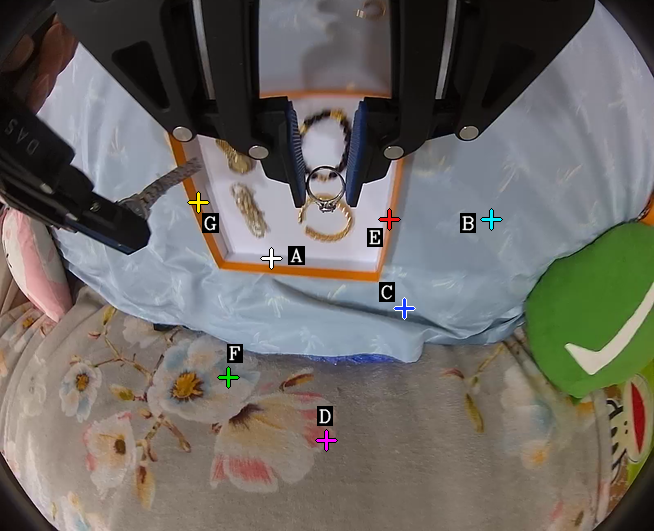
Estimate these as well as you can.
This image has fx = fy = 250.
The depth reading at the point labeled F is 0.383 metres.
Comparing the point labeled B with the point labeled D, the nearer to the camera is the point labeled B.
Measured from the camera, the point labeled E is 0.235 metres away.
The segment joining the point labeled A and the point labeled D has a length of 0.267 metres.
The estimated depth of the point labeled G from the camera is 0.246 metres.
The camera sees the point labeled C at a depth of 0.348 metres.
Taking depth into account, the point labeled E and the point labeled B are 0.121 metres apart.
